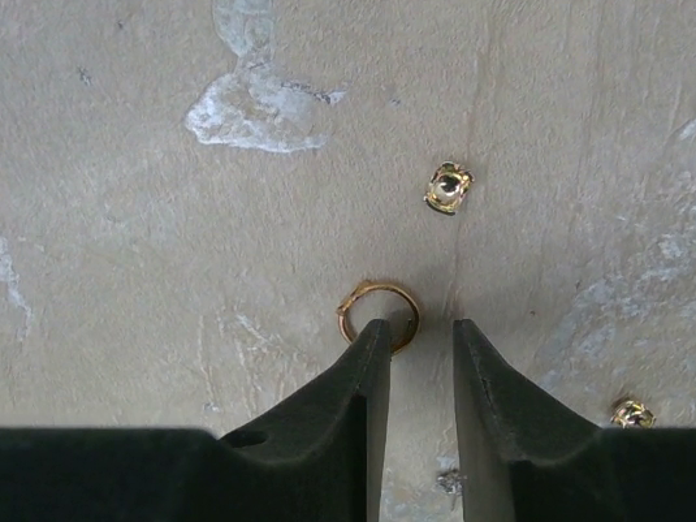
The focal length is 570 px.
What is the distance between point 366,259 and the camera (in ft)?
0.485

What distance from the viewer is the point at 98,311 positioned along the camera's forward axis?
16.2 cm

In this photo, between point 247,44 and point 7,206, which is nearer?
point 247,44

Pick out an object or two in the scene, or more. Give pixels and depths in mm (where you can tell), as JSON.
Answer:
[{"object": "small gold ring", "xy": [379, 300]}, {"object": "gold earring", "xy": [450, 186], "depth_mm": 135}]

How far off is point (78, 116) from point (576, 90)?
11.8 centimetres

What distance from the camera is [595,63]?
0.125 meters

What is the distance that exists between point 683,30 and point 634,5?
0.51 inches

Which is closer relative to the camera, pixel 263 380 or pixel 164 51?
pixel 164 51

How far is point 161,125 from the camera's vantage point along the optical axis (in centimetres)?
14.3

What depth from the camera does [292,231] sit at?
148mm

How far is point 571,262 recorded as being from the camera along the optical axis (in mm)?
141

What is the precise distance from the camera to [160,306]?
0.159m

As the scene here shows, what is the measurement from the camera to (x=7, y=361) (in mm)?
170

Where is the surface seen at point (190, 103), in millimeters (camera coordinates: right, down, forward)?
(-36, -37, 140)

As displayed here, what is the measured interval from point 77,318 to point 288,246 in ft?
0.205

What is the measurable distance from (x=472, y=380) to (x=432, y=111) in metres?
0.066

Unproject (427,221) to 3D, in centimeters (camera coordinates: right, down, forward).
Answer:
(2.0, -1.0, 14.2)
